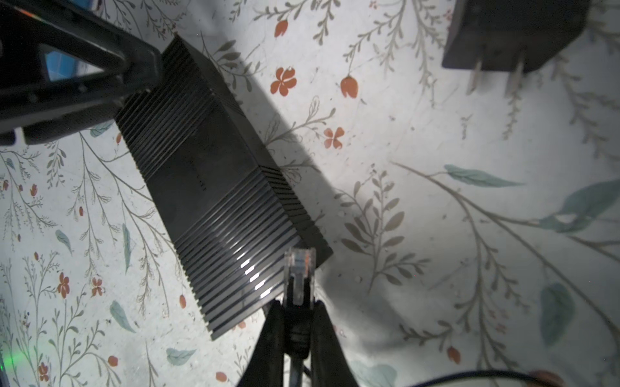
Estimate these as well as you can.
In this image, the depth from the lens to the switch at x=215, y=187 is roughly 10.9cm.
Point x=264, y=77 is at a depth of 13.3cm.
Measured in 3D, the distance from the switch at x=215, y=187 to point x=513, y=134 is 13.5cm.
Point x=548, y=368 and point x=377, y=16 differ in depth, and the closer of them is point x=548, y=368.
